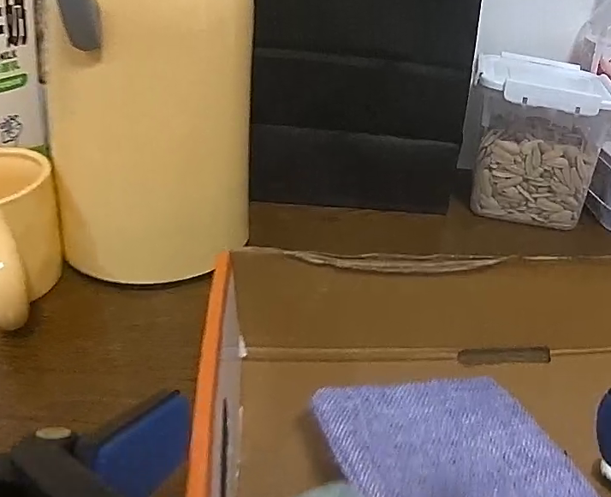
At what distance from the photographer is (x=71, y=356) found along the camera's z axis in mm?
348

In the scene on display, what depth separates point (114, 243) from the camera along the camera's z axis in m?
0.398

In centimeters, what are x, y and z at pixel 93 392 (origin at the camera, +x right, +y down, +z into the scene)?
(-11.5, 7.6, 32.5)

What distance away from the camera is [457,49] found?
470 mm

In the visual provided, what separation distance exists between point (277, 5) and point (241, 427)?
320mm

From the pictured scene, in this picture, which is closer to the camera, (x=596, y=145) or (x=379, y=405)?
(x=379, y=405)

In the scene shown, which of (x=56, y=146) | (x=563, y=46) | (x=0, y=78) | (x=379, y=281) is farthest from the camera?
(x=563, y=46)

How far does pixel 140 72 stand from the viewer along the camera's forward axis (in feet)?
1.146

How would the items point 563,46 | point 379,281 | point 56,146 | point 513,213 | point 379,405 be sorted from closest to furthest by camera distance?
point 379,405
point 379,281
point 56,146
point 513,213
point 563,46

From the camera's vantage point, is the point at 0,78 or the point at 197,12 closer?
the point at 197,12

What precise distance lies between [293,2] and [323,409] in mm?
329

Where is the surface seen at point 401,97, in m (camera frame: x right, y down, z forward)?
(0.075, -0.120, 0.493)

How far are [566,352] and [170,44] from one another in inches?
11.66

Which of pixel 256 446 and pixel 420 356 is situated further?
pixel 420 356

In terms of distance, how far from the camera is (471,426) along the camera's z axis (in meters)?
0.263

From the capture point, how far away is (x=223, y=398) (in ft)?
0.842

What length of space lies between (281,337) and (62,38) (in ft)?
0.701

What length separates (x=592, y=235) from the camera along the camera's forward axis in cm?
51.7

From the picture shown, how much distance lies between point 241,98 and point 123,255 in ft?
0.416

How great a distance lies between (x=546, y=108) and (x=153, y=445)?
43.7cm

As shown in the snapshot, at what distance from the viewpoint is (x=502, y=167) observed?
19.82 inches

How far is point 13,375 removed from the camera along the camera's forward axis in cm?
33.1

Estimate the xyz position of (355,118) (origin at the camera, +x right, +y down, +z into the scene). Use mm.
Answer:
(39, -104, 504)
